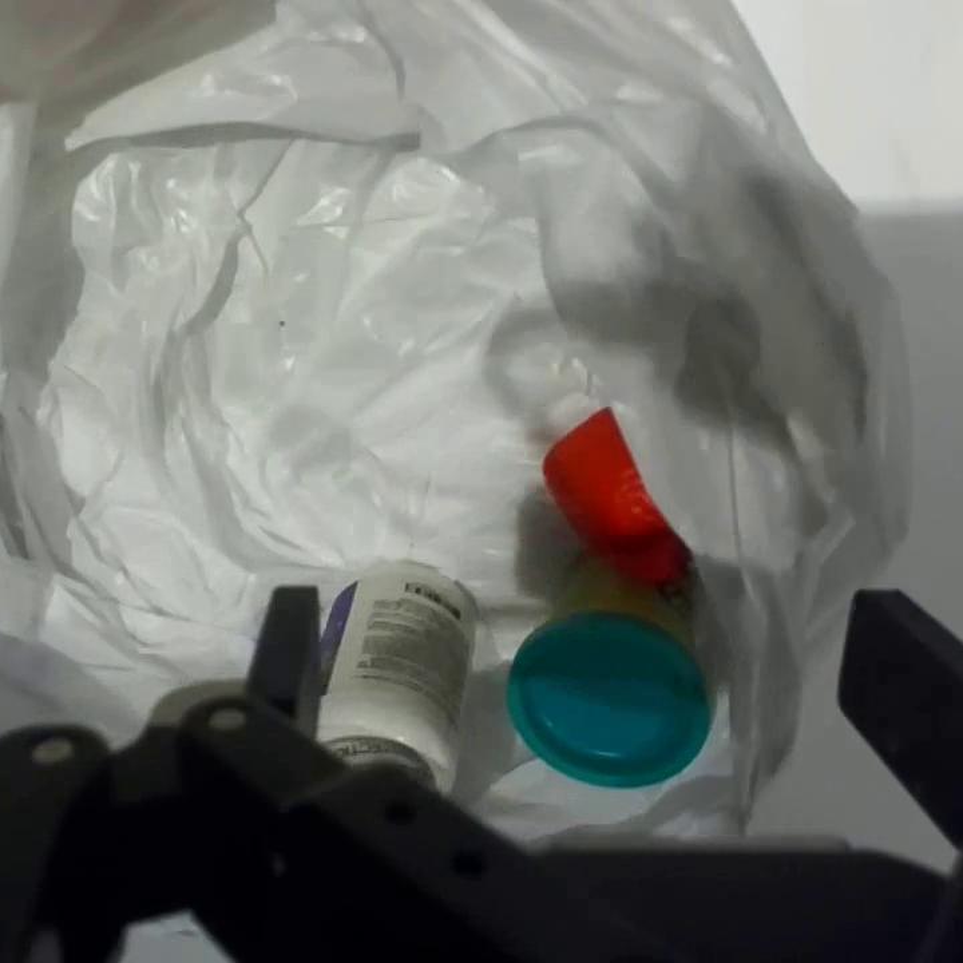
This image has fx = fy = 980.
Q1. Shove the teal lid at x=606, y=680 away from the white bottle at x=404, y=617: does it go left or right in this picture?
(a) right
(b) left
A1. a

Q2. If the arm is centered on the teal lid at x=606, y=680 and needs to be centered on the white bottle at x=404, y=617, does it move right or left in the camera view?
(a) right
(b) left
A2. b

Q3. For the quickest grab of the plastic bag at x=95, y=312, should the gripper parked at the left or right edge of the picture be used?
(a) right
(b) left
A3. b

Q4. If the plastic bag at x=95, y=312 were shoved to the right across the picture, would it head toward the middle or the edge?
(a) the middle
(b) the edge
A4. a

